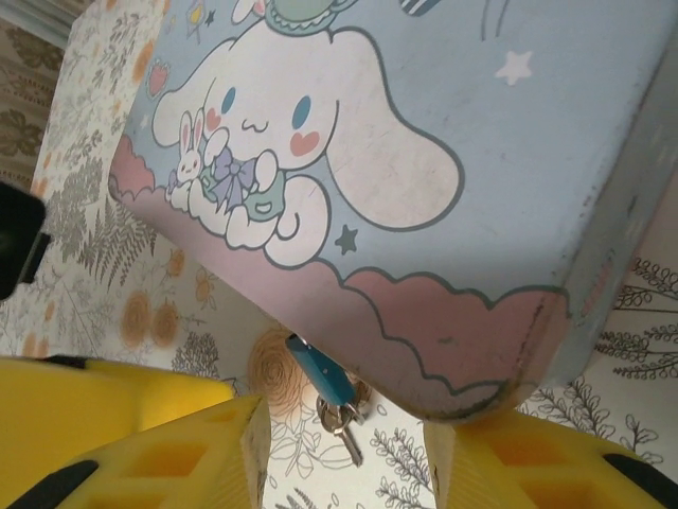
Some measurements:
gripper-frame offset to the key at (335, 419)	0.1 in to the left, 2.2 in down, 1.9 in forward
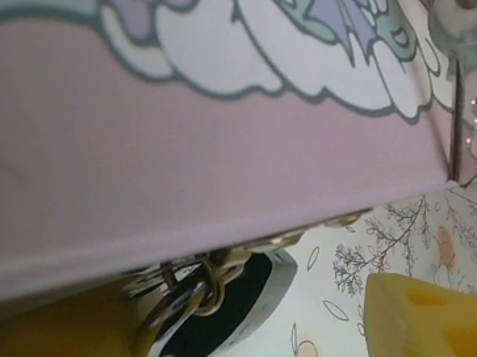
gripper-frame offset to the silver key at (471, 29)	1.1 in to the right, 2.0 in up, 0.1 in back
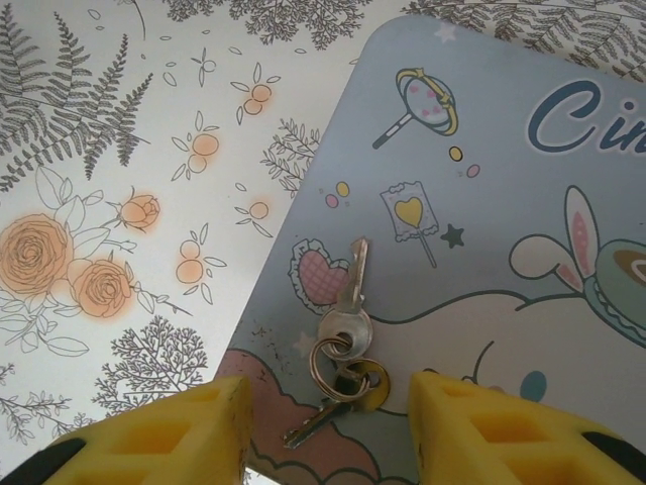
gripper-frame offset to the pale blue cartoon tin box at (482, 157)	1.6 in to the right, 1.9 in up, 1.2 in forward
